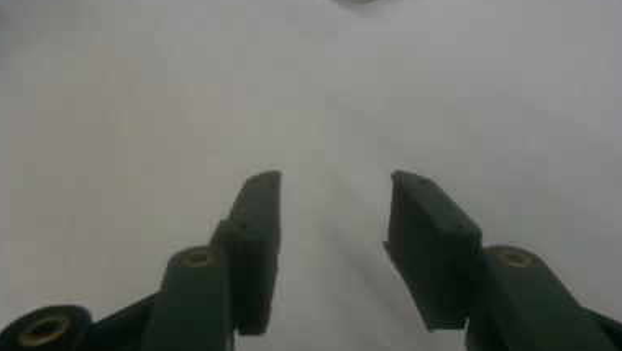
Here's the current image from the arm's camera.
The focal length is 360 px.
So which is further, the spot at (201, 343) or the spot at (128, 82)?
the spot at (128, 82)
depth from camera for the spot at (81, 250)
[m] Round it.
0.16 metres
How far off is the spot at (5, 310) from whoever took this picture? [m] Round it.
0.15 metres
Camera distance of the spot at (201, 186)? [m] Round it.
0.16 metres
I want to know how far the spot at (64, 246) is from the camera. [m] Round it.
0.16 metres
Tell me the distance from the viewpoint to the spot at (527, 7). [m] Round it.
0.19 metres
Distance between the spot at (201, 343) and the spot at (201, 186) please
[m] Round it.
0.12 metres
